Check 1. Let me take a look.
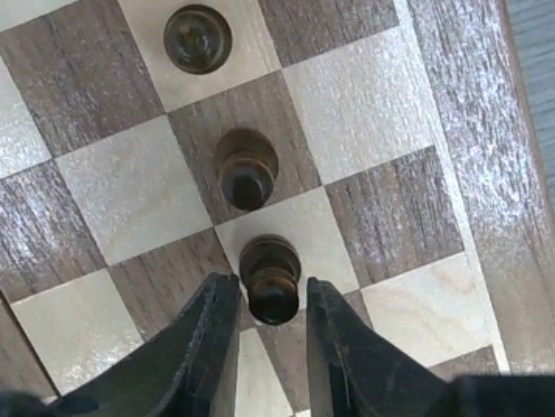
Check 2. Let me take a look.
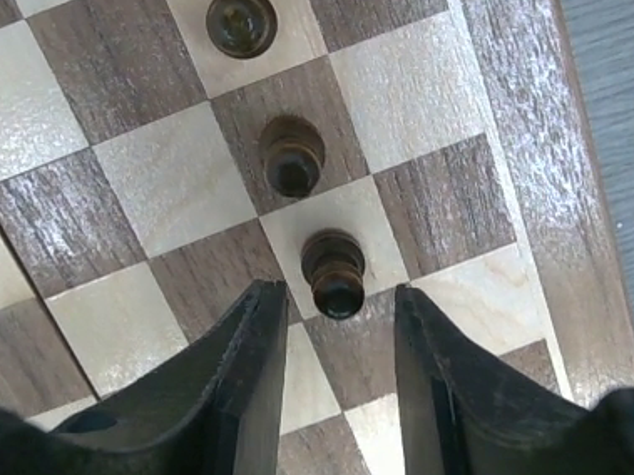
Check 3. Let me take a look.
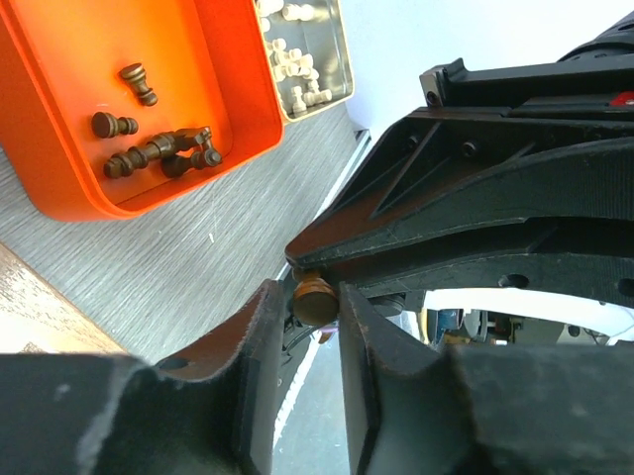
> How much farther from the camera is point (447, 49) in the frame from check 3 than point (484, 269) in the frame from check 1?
379 millimeters
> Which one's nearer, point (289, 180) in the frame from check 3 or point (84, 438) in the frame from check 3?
point (84, 438) in the frame from check 3
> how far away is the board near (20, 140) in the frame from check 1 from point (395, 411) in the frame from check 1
114 millimeters
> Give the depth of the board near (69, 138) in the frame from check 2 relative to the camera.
154 millimeters
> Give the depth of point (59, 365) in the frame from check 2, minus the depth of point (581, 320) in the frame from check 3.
-174 millimeters
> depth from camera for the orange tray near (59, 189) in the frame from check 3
196 millimeters
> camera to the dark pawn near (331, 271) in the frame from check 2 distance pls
147 millimeters
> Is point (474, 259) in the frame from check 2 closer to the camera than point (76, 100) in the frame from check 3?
yes
